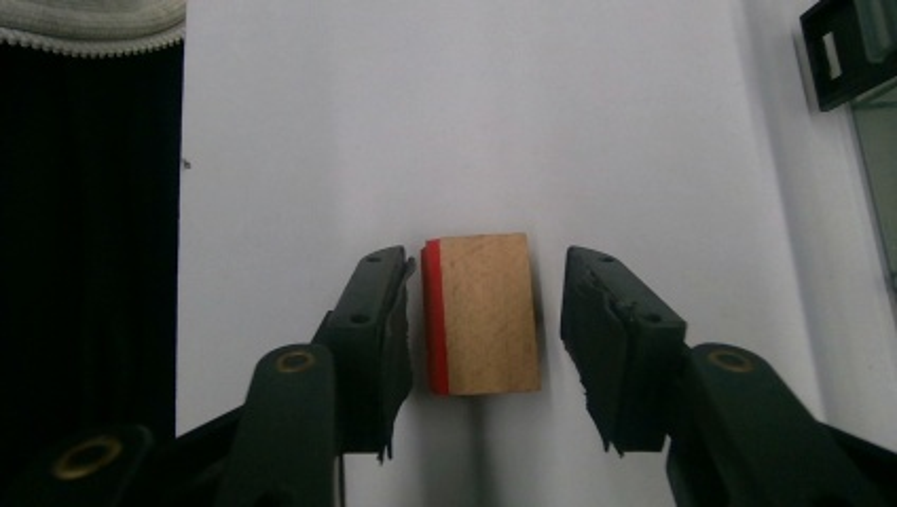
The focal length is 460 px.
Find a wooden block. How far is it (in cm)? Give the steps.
Location: (477, 277)
Edges: (475, 238), (485, 392)
Span in the image = √((485 − 475)² + (392 − 238)²) = 154 px
True span ≈ 3.4 cm
Depth = focal length × true span / span in the image = 460 × 3.4 / 154 = 10.2 cm
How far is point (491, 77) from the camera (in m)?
0.129
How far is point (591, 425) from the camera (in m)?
0.113
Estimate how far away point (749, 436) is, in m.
0.051
